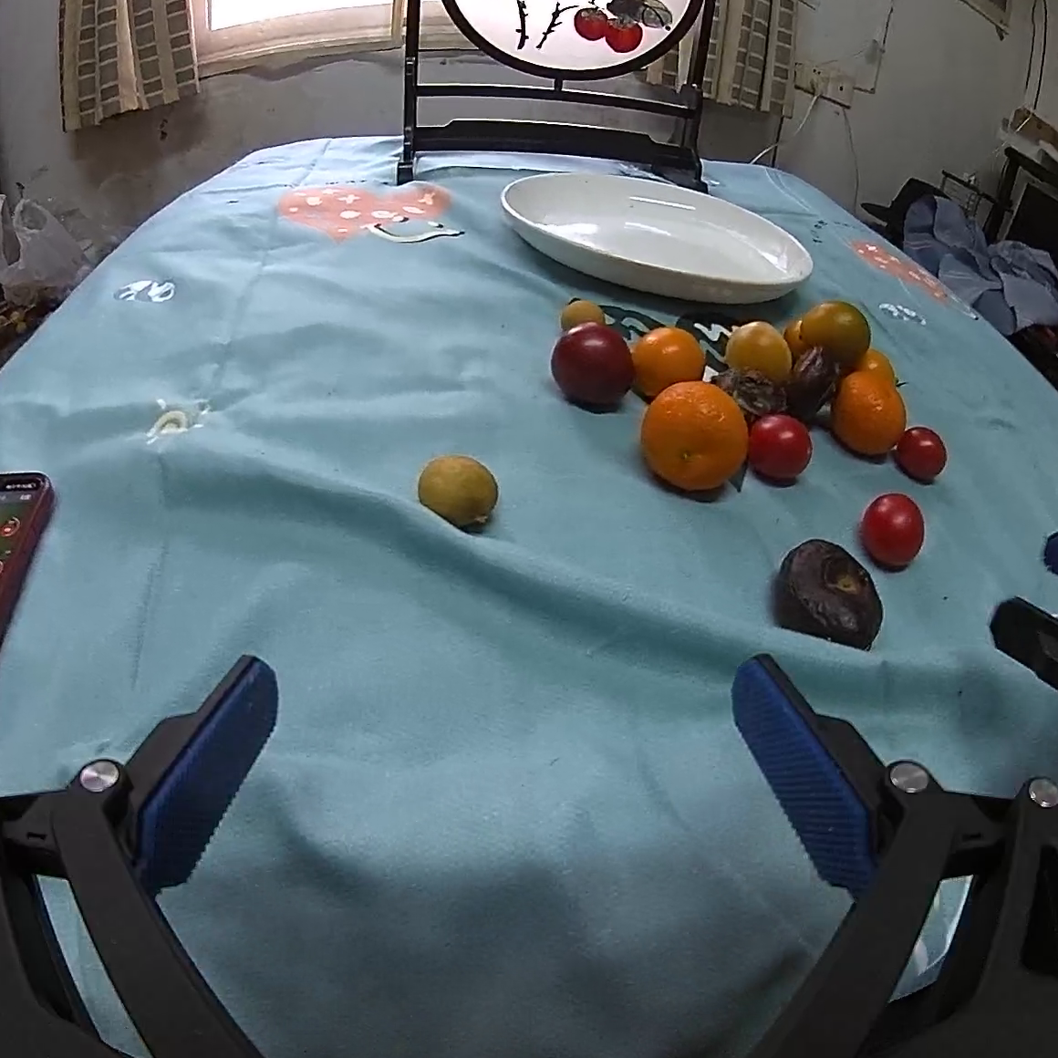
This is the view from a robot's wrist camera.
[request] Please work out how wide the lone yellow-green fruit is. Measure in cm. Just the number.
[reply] 2.9
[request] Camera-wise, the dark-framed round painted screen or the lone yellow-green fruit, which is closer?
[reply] lone yellow-green fruit
